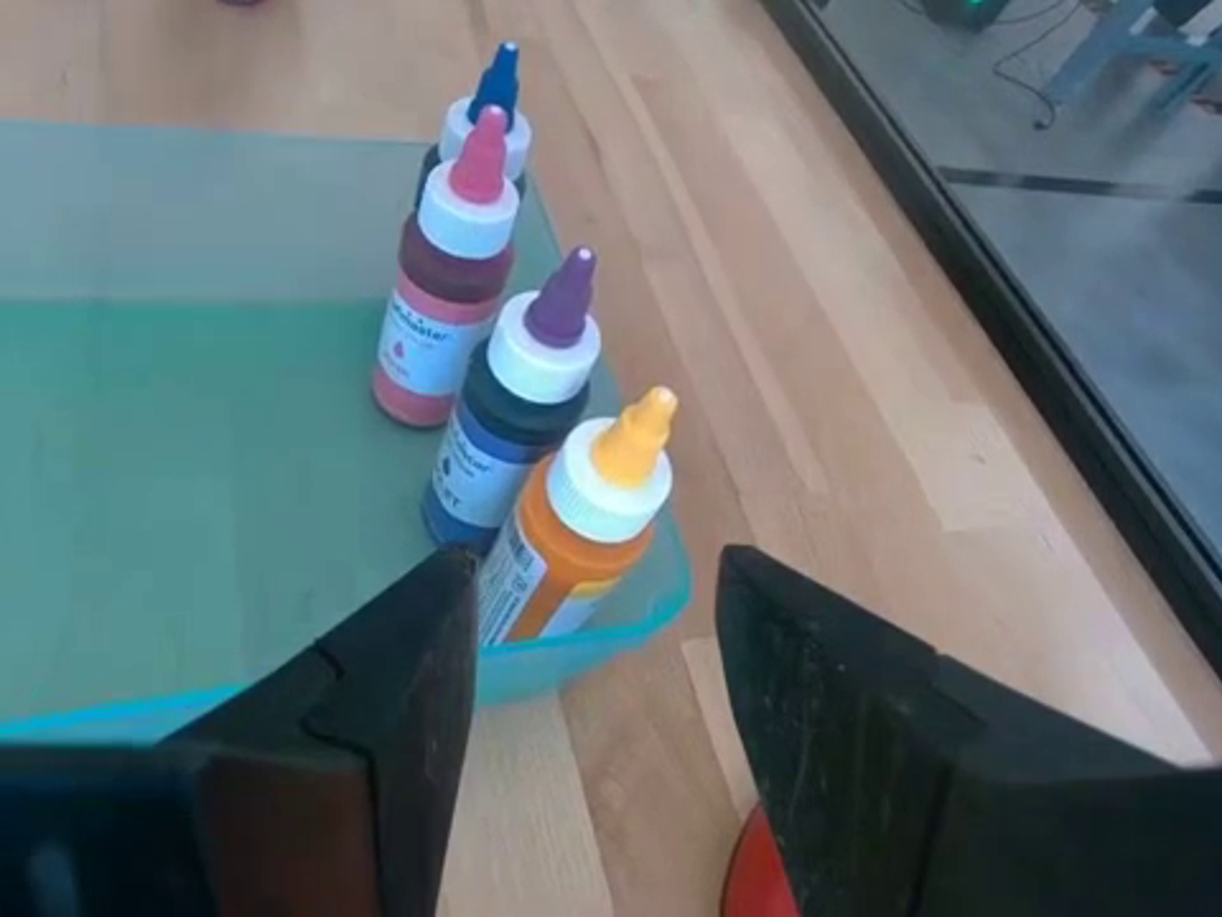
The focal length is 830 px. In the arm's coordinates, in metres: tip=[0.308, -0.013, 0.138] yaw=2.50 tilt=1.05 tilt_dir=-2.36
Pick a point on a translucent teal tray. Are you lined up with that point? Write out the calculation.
Translucent teal tray: pixel (64, 472)
Where the gripper would land if lowered straight down: (418, 860)
Error right in the picture ≈ -0.121 m
Error up in the picture ≈ 0.102 m
Picture right, in the arm's axes = (cos(yaw), sin(yaw)) = (cos(2.50), sin(2.50)) = (-0.801, 0.598)
Picture up, in the arm's axes = (-sin(yaw), cos(yaw)) = (-0.598, -0.801)
Move = error right * picture right + error up * picture up = -0.121 * (-0.801, 0.598) + 0.102 * (-0.598, -0.801) = (0.036, -0.154) m
Target = tip + move = (0.308, -0.013) + (0.036, -0.154) = (0.344, -0.167) m
Length of the move = sqrt(0.036^2 + (-0.154)^2) = 0.158 m
Lined up (within 0.02 m)? 0.158 >= 0.02, so no
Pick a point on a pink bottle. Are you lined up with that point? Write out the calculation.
Pink bottle: pixel (459, 225)
Where the gripper would land if lowered straight down: (418, 860)
Error right in the picture ≈ -0.016 m (as if seen from straight overhead; perspective puts the point's pixel right of the landing spot)
Error up in the picture ≈ 0.142 m
Picture right, in the arm's axes = (cos(yaw), sin(yaw)) = (cos(2.50), sin(2.50)) = (-0.801, 0.598)
Picture up, in the arm's axes = (-sin(yaw), cos(yaw)) = (-0.598, -0.801)
Move = error right * picture right + error up * picture up = -0.016 * (-0.801, 0.598) + 0.142 * (-0.598, -0.801) = (-0.072, -0.123) m
Target = tip + move = (0.308, -0.013) + (-0.072, -0.123) = (0.236, -0.136) m
Length of the move = sqrt((-0.072)^2 + (-0.123)^2) = 0.143 m
Lined up (within 0.02 m)? 0.143 >= 0.02, so no
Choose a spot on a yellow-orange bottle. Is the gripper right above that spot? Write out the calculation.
Yellow-orange bottle: pixel (574, 543)
Where the gripper would land if lowered straight down: (418, 860)
Error right in the picture ≈ 0.021 m
Error up in the picture ≈ 0.054 m
Picture right, in the arm's axes = (cos(yaw), sin(yaw)) = (cos(2.50), sin(2.50)) = (-0.801, 0.598)
Picture up, in the arm's axes = (-sin(yaw), cos(yaw)) = (-0.598, -0.801)
Move = error right * picture right + error up * picture up = 0.021 * (-0.801, 0.598) + 0.054 * (-0.598, -0.801) = (-0.049, -0.031) m
Target = tip + move = (0.308, -0.013) + (-0.049, -0.031) = (0.259, -0.044) m
Length of the move = sqrt((-0.049)^2 + (-0.031)^2) = 0.058 m
Lined up (within 0.02 m)? 0.058 >= 0.02, so no
